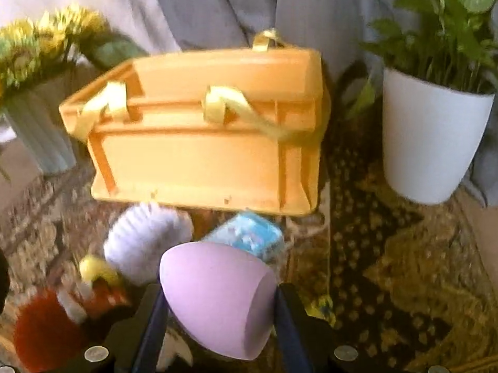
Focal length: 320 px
Q1. What gripper opening do I need for the pink egg-shaped sponge located at [219, 290]?
(a) 0.129 meters
(b) 0.040 meters
(c) 0.072 meters
A1. (b) 0.040 meters

Q2. Say which is more distant from the camera: the orange crate located at [167, 155] or the pink egg-shaped sponge located at [219, 290].
(a) the orange crate
(b) the pink egg-shaped sponge
A2. (a) the orange crate

